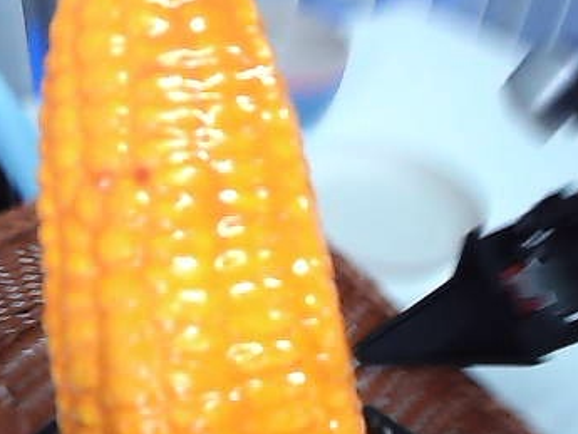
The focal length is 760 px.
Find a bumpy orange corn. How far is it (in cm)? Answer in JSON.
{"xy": [201, 314], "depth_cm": 9.7}
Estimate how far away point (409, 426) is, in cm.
38.3
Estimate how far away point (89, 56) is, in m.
0.10
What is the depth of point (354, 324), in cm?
40.0
